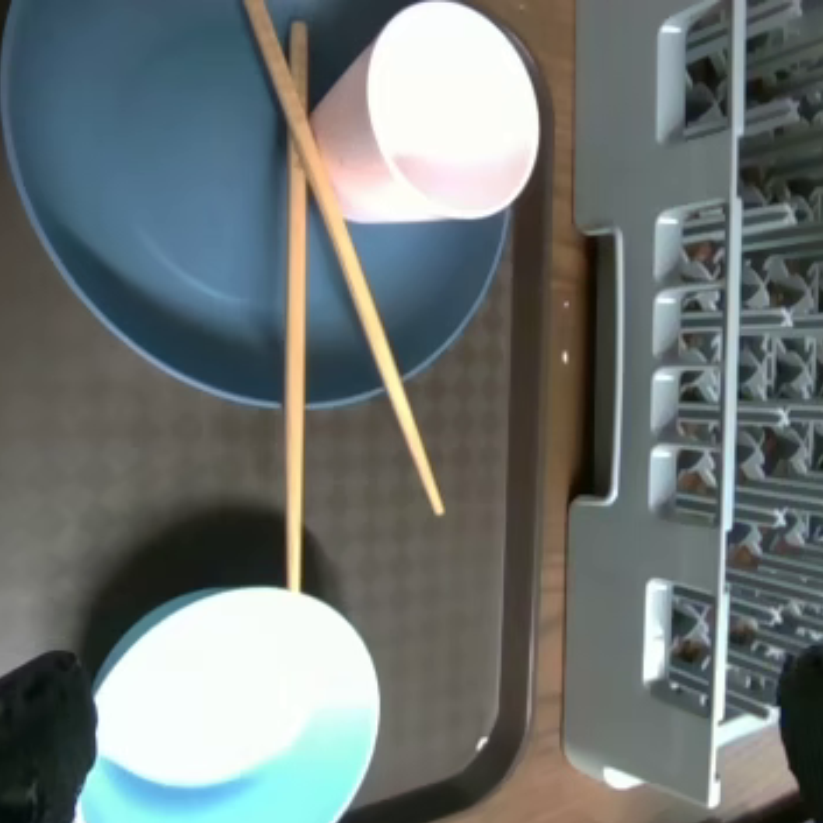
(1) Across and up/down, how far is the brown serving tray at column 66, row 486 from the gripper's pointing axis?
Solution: left by 14.1 cm / down by 7.9 cm
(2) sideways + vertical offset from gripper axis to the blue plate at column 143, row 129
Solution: left by 11.3 cm / up by 4.5 cm
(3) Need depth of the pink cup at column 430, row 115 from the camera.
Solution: roughly 29.0 cm
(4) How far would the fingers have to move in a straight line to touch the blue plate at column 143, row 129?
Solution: roughly 27.4 cm
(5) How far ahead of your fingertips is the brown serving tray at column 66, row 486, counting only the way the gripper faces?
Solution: roughly 18.0 cm
